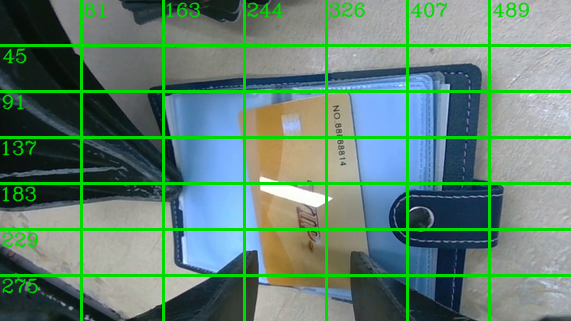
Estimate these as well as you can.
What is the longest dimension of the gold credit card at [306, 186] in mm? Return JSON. {"estimate_mm": 86}
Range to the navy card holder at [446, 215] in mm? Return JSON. {"estimate_mm": 132}
